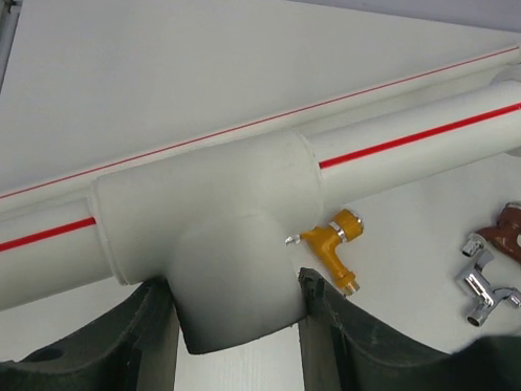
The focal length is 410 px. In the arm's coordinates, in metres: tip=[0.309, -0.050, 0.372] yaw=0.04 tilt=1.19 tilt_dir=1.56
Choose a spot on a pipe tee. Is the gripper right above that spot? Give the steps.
Pipe tee: pixel (211, 217)
Spot straight below the gripper: (239, 274)
Offset right in the picture ≈ -0.013 m
Offset up in the picture ≈ 0.007 m
Picture right, in the arm's axes = (cos(yaw), sin(yaw)) = (cos(0.04), sin(0.04)) = (0.999, 0.040)
Picture up, in the arm's axes = (-sin(yaw), cos(yaw)) = (-0.040, 0.999)
Move = offset right × picture right + offset up × picture up = -0.013 × (0.999, 0.040) + 0.007 × (-0.040, 0.999) = (-0.013, 0.006) m
Target = tip + move = (0.309, -0.050) + (-0.013, 0.006) = (0.296, -0.044) m
Length of the move = √((-0.013)² + 0.006²) = 0.014 m
Lined up (within 0.02 m)? 0.014 < 0.02, so yes
